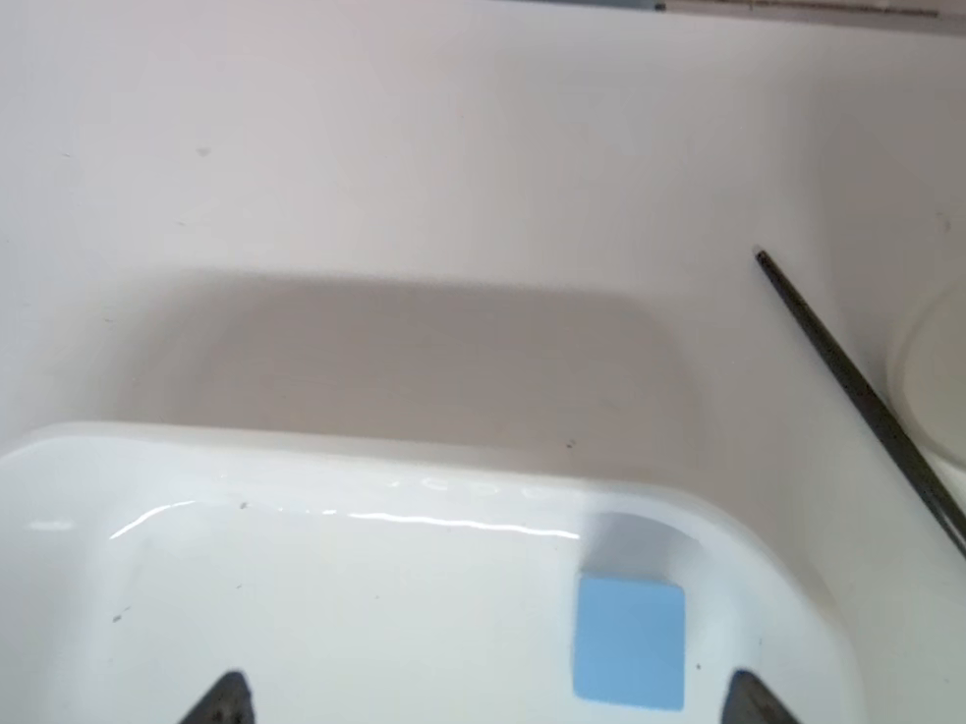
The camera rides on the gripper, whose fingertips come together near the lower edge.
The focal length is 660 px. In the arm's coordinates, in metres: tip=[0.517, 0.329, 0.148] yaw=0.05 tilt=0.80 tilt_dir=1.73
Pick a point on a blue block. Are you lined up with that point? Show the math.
Blue block: pixel (628, 624)
Spot straight below the gripper: (534, 635)
Offset right in the picture ≈ 0.027 m
Offset up in the picture ≈ 0.006 m
Picture right, in the arm's axes = (cos(yaw), sin(yaw)) = (cos(0.05), sin(0.05)) = (0.999, 0.050)
Picture up, in the arm's axes = (-sin(yaw), cos(yaw)) = (-0.050, 0.999)
Move = offset right * picture right + offset up * picture up = 0.027 * (0.999, 0.050) + 0.006 * (-0.050, 0.999) = (0.027, 0.007) m
Target = tip + move = (0.517, 0.329) + (0.027, 0.007) = (0.544, 0.336) m
Distance to move = sqrt(0.027^2 + 0.007^2) = 0.028 m
Lined up (within 0.02 m)? 0.028 >= 0.02, so no
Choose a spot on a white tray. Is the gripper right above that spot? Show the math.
White tray: pixel (137, 559)
Spot straight below the gripper: (534, 635)
Offset right in the picture ≈ -0.139 m
Offset up in the picture ≈ 0.020 m
Picture right, in the arm's axes = (cos(yaw), sin(yaw)) = (cos(0.05), sin(0.05)) = (0.999, 0.050)
Picture up, in the arm's axes = (-sin(yaw), cos(yaw)) = (-0.050, 0.999)
Move = offset right * picture right + offset up * picture up = -0.139 * (0.999, 0.050) + 0.020 * (-0.050, 0.999) = (-0.140, 0.013) m
Target = tip + move = (0.517, 0.329) + (-0.140, 0.013) = (0.377, 0.342) m
Distance to move = sqrt((-0.140)^2 + 0.013^2) = 0.141 m
Lined up (within 0.02 m)? 0.141 >= 0.02, so no
